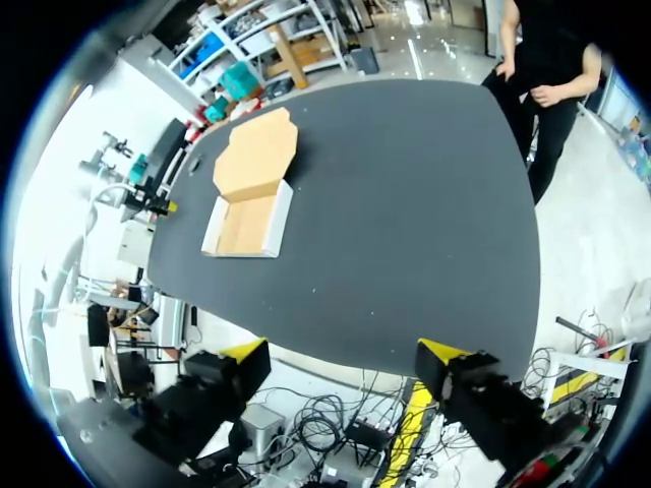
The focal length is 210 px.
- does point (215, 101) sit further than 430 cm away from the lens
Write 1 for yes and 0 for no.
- 0
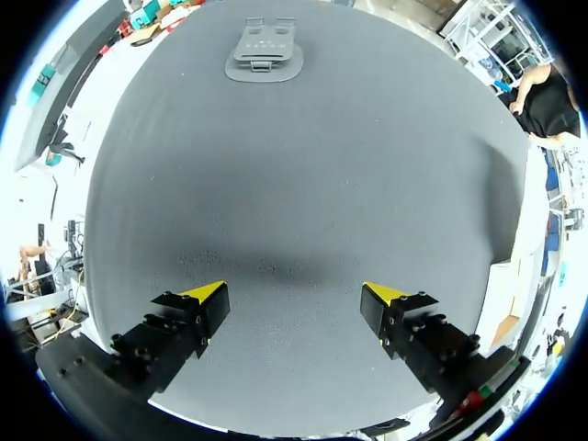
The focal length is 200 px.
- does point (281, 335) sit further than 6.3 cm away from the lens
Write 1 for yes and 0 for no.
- 1
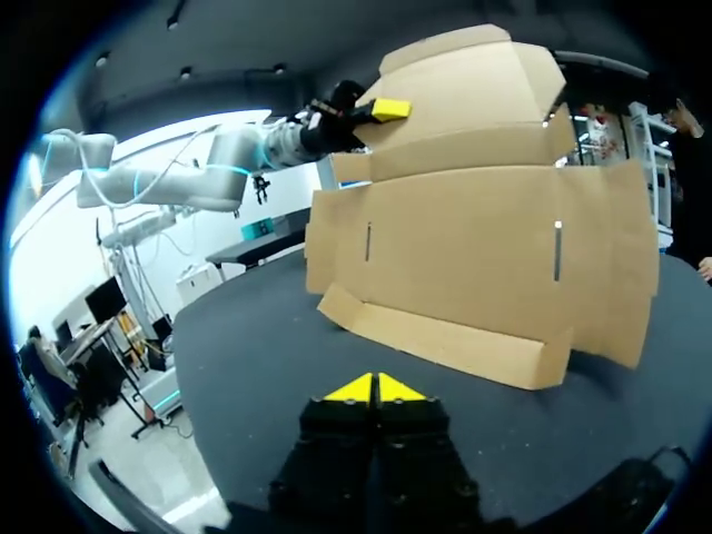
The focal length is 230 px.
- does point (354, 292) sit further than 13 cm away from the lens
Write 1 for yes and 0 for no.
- 1
